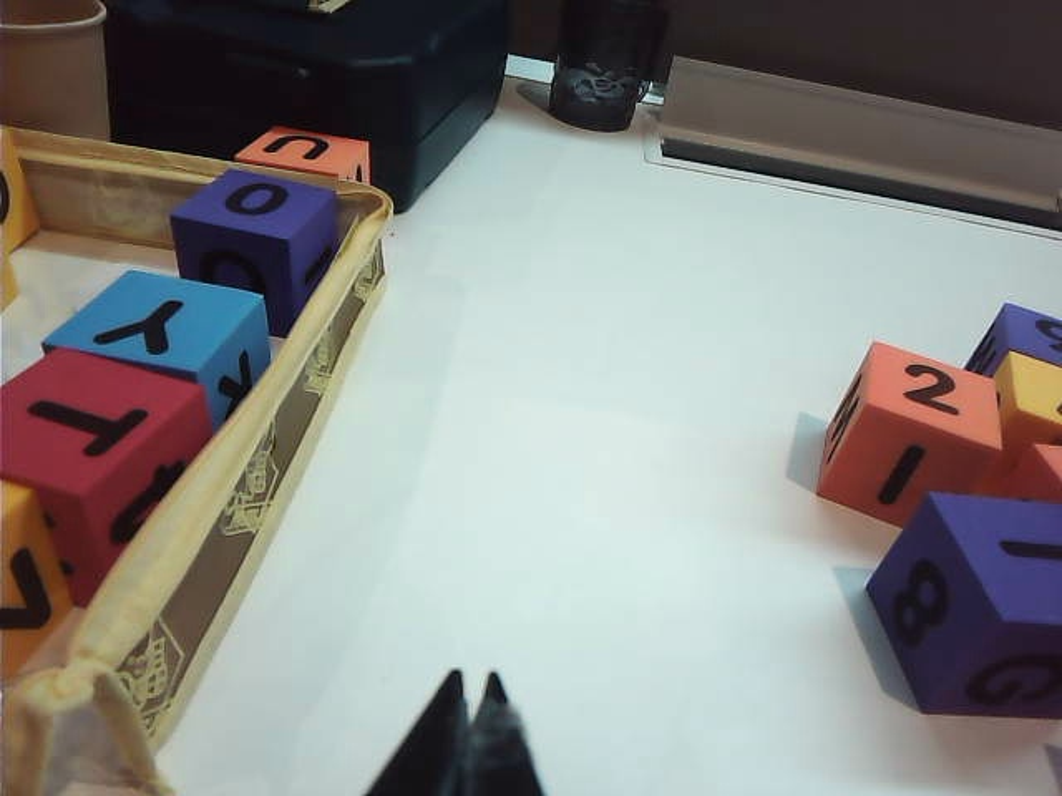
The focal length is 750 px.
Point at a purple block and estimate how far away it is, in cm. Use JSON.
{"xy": [964, 589], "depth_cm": 22.5}
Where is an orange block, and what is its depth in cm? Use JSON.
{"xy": [913, 431], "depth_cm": 28.1}
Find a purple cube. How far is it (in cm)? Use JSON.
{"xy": [1019, 330], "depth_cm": 35.1}
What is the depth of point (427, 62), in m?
0.422
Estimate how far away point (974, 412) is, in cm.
28.8
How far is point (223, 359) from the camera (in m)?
0.248
